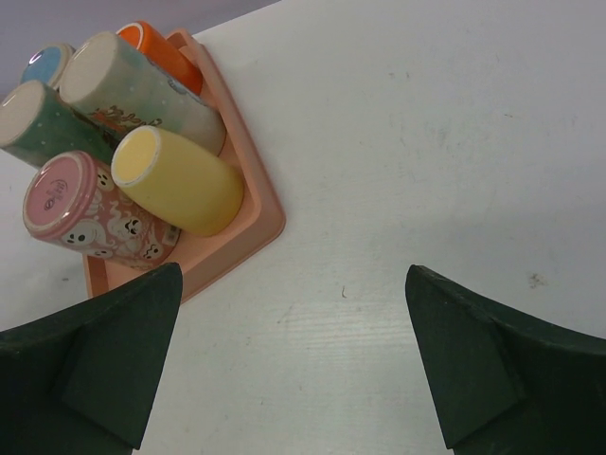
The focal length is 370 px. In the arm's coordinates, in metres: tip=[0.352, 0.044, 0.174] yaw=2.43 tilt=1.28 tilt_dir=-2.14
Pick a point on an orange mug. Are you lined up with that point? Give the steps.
Orange mug: pixel (137, 33)
Going straight down, the gripper lands at: (388, 325)
Gap right in the picture ≈ -0.223 m
Gap up in the picture ≈ 0.308 m
Picture right, in the arm's axes = (cos(yaw), sin(yaw)) = (cos(2.43), sin(2.43)) = (-0.757, 0.653)
Picture up, in the arm's axes = (-sin(yaw), cos(yaw)) = (-0.653, -0.757)
Move = gap right × picture right + gap up × picture up = -0.223 × (-0.757, 0.653) + 0.308 × (-0.653, -0.757) = (-0.032, -0.379) m
New position = tip + move = (0.352, 0.044) + (-0.032, -0.379) = (0.320, -0.335) m
Length of the move = √((-0.032)² + (-0.379)²) = 0.380 m
Lined up (within 0.02 m)? 0.380 ≥ 0.02, so no
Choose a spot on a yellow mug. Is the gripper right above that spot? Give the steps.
Yellow mug: pixel (173, 177)
Going straight down, the gripper lands at: (388, 325)
Gap right in the picture ≈ -0.145 m
Gap up in the picture ≈ 0.113 m
Picture right, in the arm's axes = (cos(yaw), sin(yaw)) = (cos(2.43), sin(2.43)) = (-0.757, 0.653)
Picture up, in the arm's axes = (-sin(yaw), cos(yaw)) = (-0.653, -0.757)
Move = gap right × picture right + gap up × picture up = -0.145 × (-0.757, 0.653) + 0.113 × (-0.653, -0.757) = (0.036, -0.180) m
New position = tip + move = (0.352, 0.044) + (0.036, -0.180) = (0.388, -0.136) m
Length of the move = √(0.036² + (-0.180)²) = 0.184 m
Lined up (within 0.02 m)? 0.184 ≥ 0.02, so no
